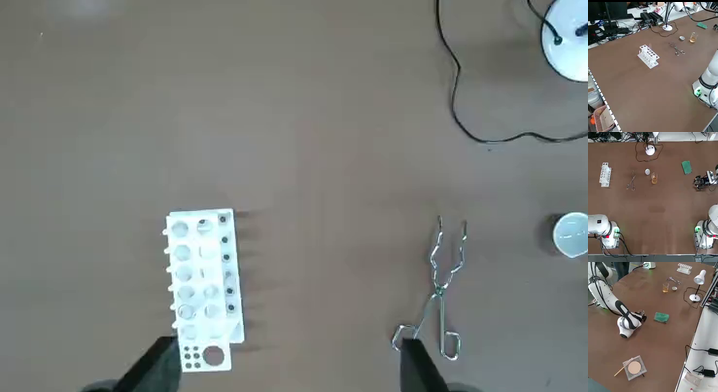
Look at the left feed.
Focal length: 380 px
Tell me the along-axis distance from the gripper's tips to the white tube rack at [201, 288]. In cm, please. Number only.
35

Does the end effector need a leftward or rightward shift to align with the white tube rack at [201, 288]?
left

